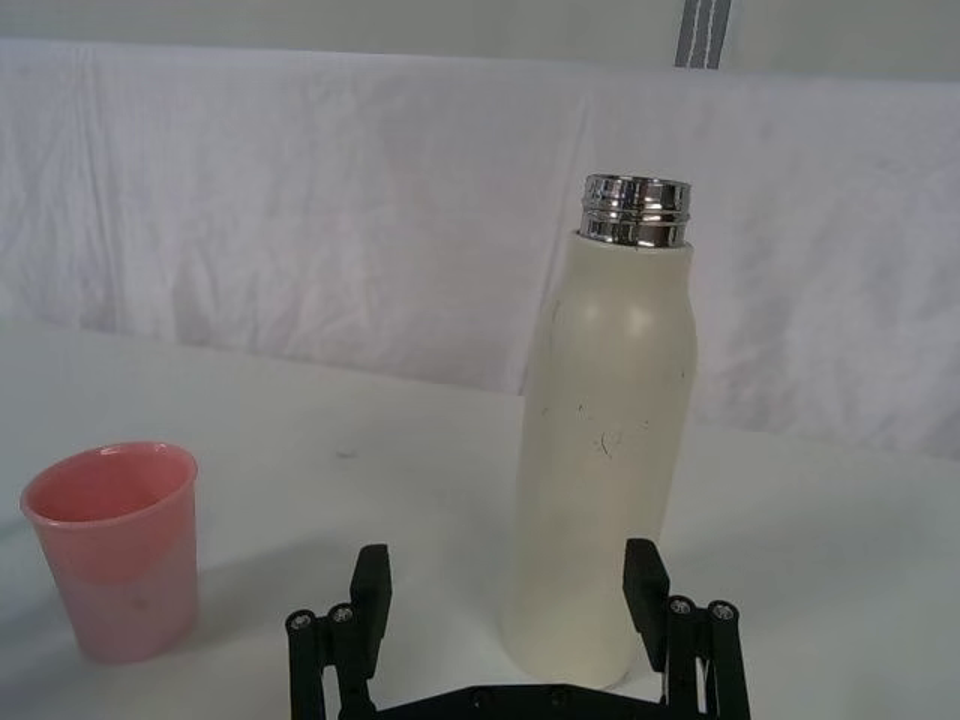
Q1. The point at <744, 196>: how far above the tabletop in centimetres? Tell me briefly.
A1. It's 20.1 centimeters up.

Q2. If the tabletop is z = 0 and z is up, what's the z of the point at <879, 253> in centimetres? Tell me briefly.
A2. Its height is 16.2 centimeters.

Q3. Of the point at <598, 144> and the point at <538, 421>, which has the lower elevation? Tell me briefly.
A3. The point at <538, 421> is lower.

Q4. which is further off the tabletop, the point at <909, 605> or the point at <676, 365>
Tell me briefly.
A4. It's the point at <676, 365>.

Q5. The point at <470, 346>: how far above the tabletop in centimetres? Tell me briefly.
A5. It's 2.1 centimeters up.

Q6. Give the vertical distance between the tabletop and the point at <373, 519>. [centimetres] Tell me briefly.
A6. Its height is 0.0 centimeters.

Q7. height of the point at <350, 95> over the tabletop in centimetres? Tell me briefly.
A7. It's 26.7 centimeters up.

